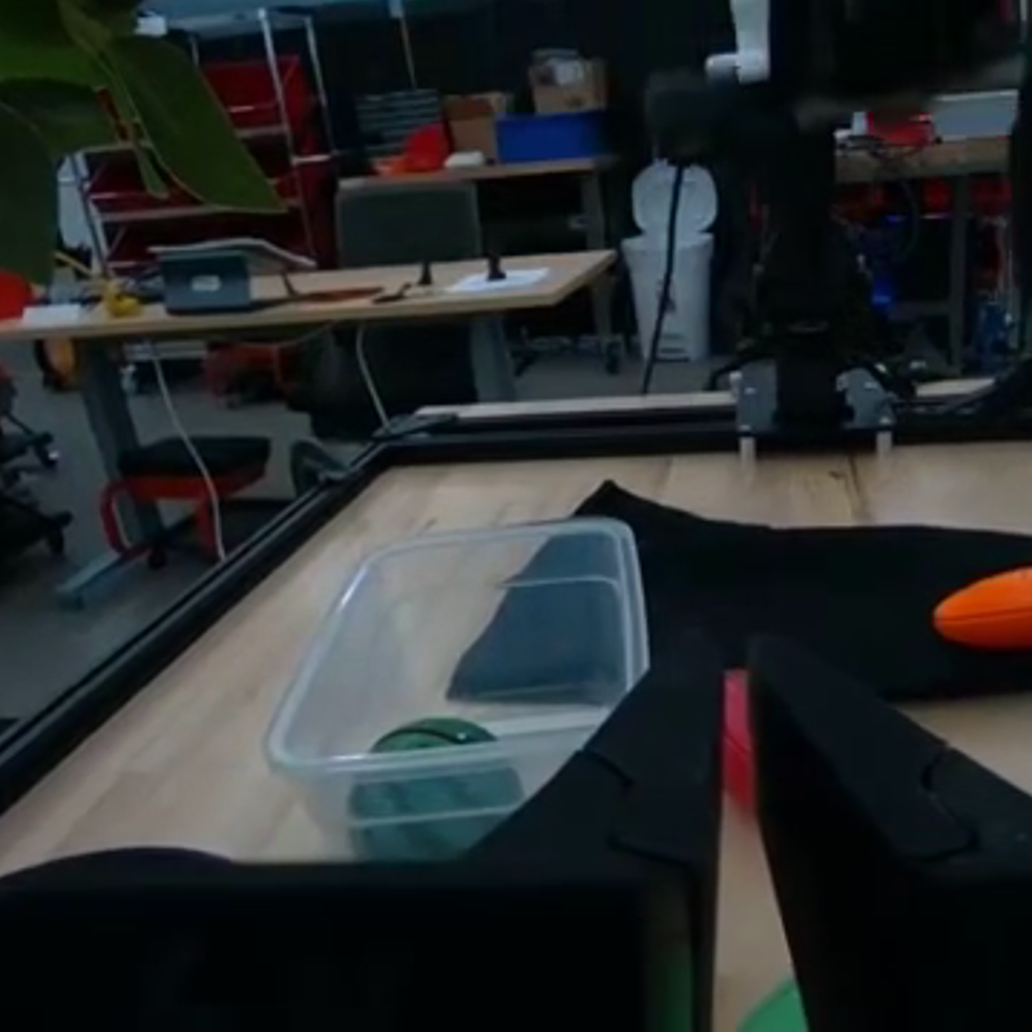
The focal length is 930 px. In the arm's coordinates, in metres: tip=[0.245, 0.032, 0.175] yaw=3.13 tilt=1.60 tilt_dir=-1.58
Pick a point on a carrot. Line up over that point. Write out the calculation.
Carrot: at (1024, 610)
Spot straight below the gripper: below the picture
Offset right in the picture ≈ 0.157 m
Offset up in the picture ≈ 0.309 m
Picture right, in the arm's axes = (cos(yaw), sin(yaw)) = (cos(3.13), sin(3.13)) = (-1.000, 0.012)
Picture up, in the arm's axes = (-sin(yaw), cos(yaw)) = (-0.012, -1.000)
Move = offset right · picture right + offset up · picture up = 0.157 · (-1.000, 0.012) + 0.309 · (-0.012, -1.000) = (-0.161, -0.307) m
New position = tip + move = (0.245, 0.032) + (-0.161, -0.307) = (0.084, -0.275) m
Length of the move = √((-0.161)² + (-0.307)²) = 0.347 m
Lined up before the move (within 0.02 m)? 0.347 ≥ 0.02, so no
